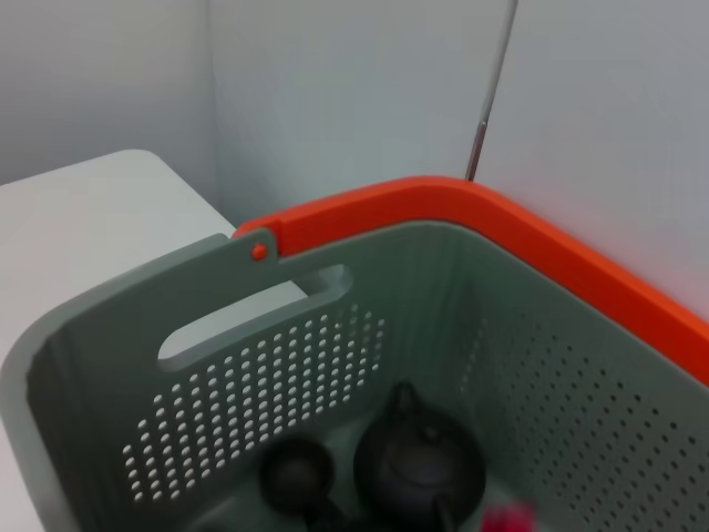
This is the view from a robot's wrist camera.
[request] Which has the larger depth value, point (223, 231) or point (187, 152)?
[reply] point (187, 152)
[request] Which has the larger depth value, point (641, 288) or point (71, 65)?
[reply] point (71, 65)
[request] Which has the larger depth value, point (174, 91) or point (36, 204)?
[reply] point (174, 91)
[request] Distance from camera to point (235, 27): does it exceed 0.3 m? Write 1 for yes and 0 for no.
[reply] 1
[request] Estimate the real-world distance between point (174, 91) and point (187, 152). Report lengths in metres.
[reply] 0.08
